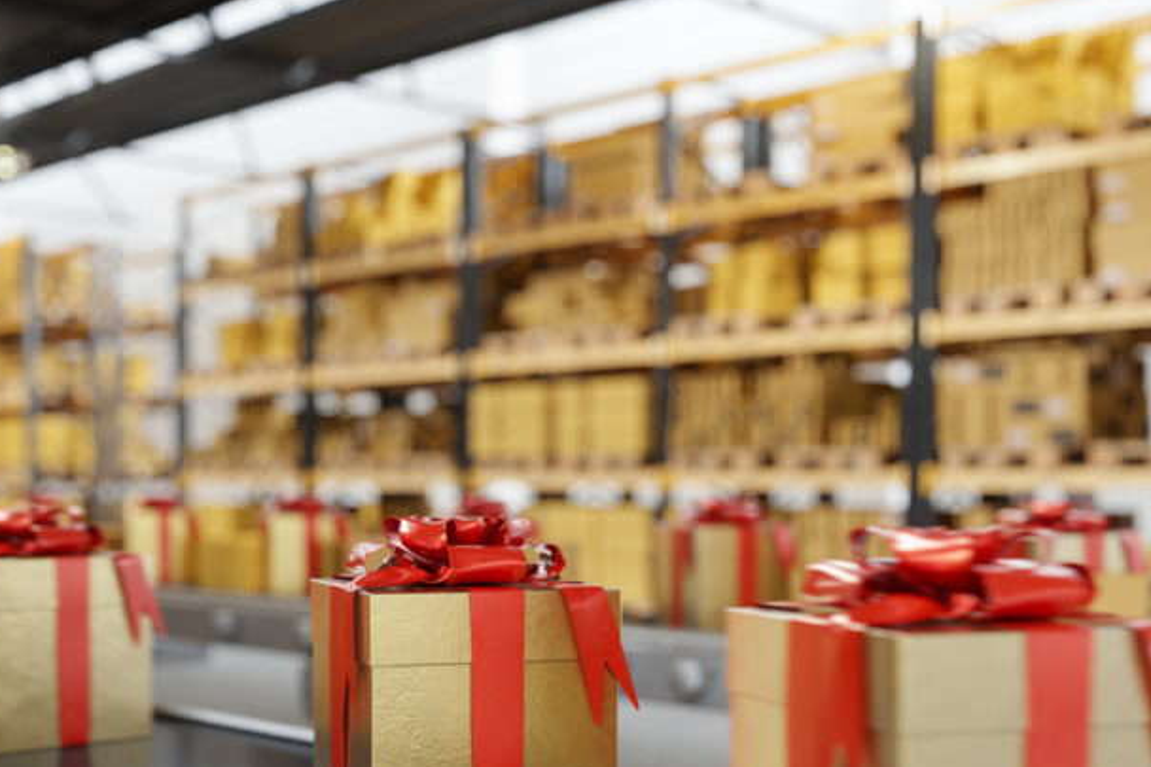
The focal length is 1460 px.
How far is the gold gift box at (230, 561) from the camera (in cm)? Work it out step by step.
Edges: (196, 560), (265, 560)
Actual span ≈ 21.3 cm
Span in pixels = 265 - 196 = 69 px
Depth = focal length * actual span / span in pixels = 1460 * 21.3 / 69 = 450.7 cm
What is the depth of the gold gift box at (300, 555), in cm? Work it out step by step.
Edges: (301, 512), (301, 597)
Actual span ≈ 24.5 cm
Span in pixels = 597 - 512 = 85 px
Depth = focal length * actual span / span in pixels = 1460 * 24.5 / 85 = 420.8 cm
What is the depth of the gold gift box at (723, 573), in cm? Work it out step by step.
Edges: (663, 564), (792, 564)
Actual span ≈ 28.4 cm
Span in pixels = 792 - 663 = 129 px
Depth = focal length * actual span / span in pixels = 1460 * 28.4 / 129 = 321.4 cm
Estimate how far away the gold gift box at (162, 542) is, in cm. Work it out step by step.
Edges: (159, 498), (159, 587)
Actual span ≈ 29.3 cm
Span in pixels = 587 - 498 = 89 px
Depth = focal length * actual span / span in pixels = 1460 * 29.3 / 89 = 480.7 cm
